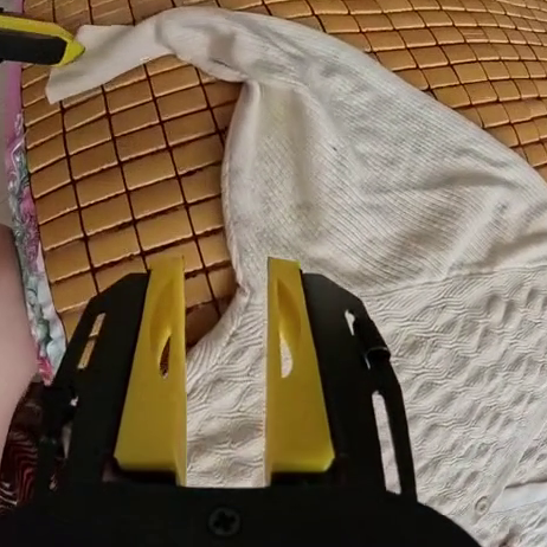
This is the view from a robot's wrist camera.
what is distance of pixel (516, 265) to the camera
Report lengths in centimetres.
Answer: 25cm
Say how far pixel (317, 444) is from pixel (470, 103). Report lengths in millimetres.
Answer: 321mm
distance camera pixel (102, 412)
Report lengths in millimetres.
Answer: 63mm
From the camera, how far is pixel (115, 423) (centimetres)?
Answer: 6cm
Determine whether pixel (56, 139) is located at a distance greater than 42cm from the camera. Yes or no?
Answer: no
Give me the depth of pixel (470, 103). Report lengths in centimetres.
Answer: 26cm
